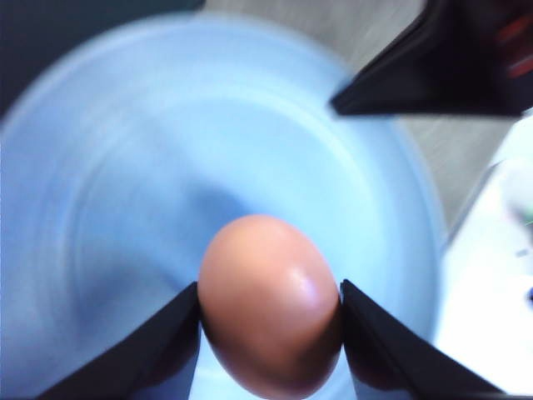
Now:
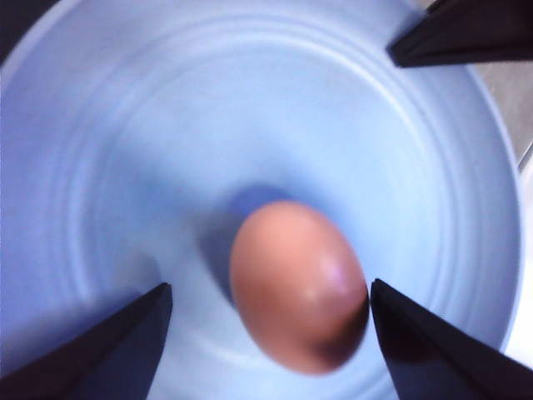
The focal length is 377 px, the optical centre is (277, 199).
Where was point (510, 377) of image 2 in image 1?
on the gripper
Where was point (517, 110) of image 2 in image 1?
[463, 162]
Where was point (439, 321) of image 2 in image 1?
on the gripper
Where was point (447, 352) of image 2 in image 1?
on the gripper
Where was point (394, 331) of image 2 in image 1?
on the gripper
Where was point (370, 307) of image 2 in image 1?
on the gripper
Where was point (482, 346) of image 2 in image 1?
on the gripper
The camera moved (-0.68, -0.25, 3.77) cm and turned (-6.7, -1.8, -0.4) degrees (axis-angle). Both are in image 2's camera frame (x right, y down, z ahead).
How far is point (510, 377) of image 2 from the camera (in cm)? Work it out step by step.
Match in image 1: it moves with the camera, so can't triangulate
Depth by eye ~ 7.1 cm
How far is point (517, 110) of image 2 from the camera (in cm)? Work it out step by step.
Match in image 1: (463, 162)
Lens distortion: small
With the camera's turn undone = (463, 162) rotated by (6.7, 1.8, 0.4) degrees = (482, 117)
Disparity in x = 482 - 517 = -35 px
Pixels from centre = 482 - 277 = 205 px
Depth = (focal length * move right - pixels from centre * move ahead) / disparity = (377 * (-0.68) - 205 * 3.77) / (-35) = (-256.36 - 772.85) / (-35) = -1029.21 / (-35) = 29.4 cm
